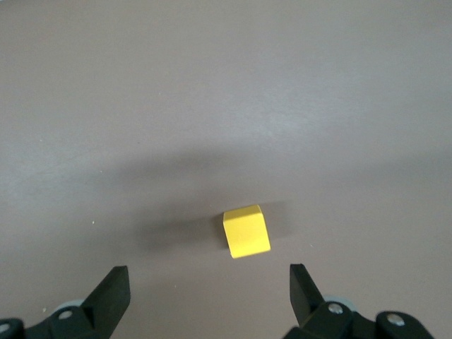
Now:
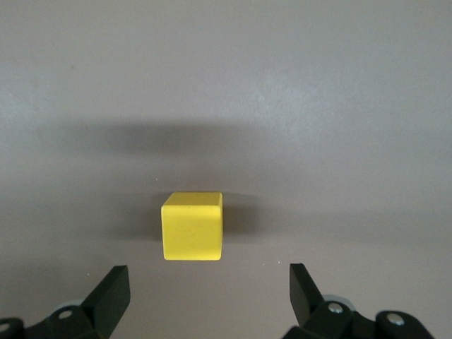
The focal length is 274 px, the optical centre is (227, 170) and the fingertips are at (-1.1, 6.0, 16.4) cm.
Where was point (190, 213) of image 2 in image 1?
[243, 222]
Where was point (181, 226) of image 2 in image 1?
[239, 232]
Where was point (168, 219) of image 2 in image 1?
[229, 230]
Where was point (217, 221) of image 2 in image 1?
[263, 223]
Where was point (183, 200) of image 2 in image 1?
[235, 215]
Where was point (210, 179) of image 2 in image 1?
[246, 195]
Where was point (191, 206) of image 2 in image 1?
[242, 217]
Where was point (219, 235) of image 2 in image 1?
[266, 234]
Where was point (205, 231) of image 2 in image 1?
[256, 232]
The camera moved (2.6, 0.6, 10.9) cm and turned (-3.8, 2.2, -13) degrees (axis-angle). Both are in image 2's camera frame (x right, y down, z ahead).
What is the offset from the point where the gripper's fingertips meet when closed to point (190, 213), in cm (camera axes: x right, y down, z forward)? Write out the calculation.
Match in image 1: (243, 222)
Lens distortion: small
Corrected for the turn = (243, 222) rotated by (3.8, -2.2, 13) degrees = (223, 205)
Parallax in x = 223 - 190 = 33 px
Pixels from centre = 223 - 227 = -4 px
Depth = (focal length · move right - pixels from centre · move ahead) / parallax = (274 · 2.6 - (-4) · 10.9) / 33 = (712.4 - (-43.6)) / 33 = 756 / 33 = 22.9 cm
Right of the camera = (x - centre x) · depth / focal length = (190 - 227) · 22.9 / 274 = -3.1 cm
Down from the camera = (y - centre y) · depth / focal length = (213 - 170) · 22.9 / 274 = 3.6 cm
Offset = (right, down, depth) - fingertips = (-3.1, 3.6, 22.9) - (-1.1, 6.0, 16.4) = (-2.0, -2.4, 6.5) cm
Would closing now pinch that exact spot? no
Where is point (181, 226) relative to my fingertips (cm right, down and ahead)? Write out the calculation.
Match in image 1: (239, 232)
Lens distortion: small
Corrected for the turn = (239, 232) rotated by (3.8, -2.2, 13) degrees = (216, 213)
Parallax in x = 216 - 181 = 35 px
Pixels from centre = 216 - 227 = -11 px
Depth = (focal length · move right - pixels from centre · move ahead) / parallax = (274 · 2.6 - (-11) · 10.9) / 35 = (712.4 - (-119.9)) / 35 = 832.3 / 35 = 23.8 cm
Right of the camera = (x - centre x) · depth / focal length = (181 - 227) · 23.8 / 274 = -4.0 cm
Down from the camera = (y - centre y) · depth / focal length = (226 - 170) · 23.8 / 274 = 4.9 cm
Offset = (right, down, depth) - fingertips = (-4.0, 4.9, 23.8) - (-1.1, 6.0, 16.4) = (-2.9, -1.1, 7.4) cm
Would closing now pinch that exact spot? no
